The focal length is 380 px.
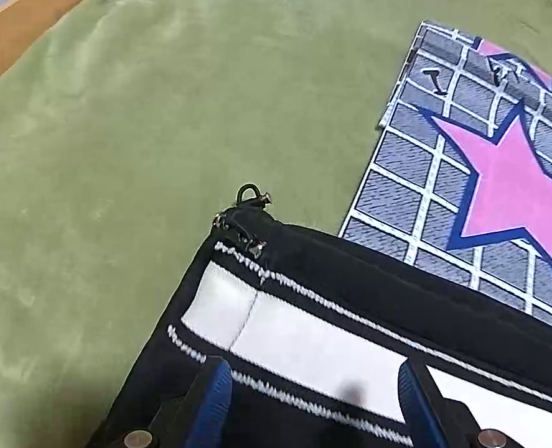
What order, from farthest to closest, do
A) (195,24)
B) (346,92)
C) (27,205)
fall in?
1. (195,24)
2. (346,92)
3. (27,205)

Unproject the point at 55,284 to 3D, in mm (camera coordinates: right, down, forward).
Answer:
(-115, 28, 173)

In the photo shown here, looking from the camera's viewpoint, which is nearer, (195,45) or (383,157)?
(383,157)

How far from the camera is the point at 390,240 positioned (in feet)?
0.69

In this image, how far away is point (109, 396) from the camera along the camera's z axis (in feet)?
0.48

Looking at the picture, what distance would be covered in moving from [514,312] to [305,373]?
0.12m

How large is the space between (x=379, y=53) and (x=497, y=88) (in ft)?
0.38

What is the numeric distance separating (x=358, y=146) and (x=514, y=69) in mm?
252

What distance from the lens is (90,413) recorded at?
142 millimetres

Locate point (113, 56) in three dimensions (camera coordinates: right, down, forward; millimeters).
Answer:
(-142, -148, 289)

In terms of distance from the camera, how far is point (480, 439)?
0.216 feet

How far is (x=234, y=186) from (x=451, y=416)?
17.3 cm

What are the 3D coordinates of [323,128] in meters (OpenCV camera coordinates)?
(0.031, -0.066, 0.258)

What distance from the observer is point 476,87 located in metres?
0.30

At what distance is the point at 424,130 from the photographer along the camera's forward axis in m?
0.26

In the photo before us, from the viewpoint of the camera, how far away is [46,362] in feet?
0.49

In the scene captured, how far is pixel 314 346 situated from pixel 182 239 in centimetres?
9.3

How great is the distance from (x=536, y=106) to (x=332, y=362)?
0.31 m

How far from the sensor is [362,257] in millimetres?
159

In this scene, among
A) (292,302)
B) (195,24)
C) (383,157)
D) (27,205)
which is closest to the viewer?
(292,302)

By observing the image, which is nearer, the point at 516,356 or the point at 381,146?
the point at 516,356

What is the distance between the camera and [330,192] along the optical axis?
0.23 metres

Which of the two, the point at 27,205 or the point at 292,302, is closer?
the point at 292,302
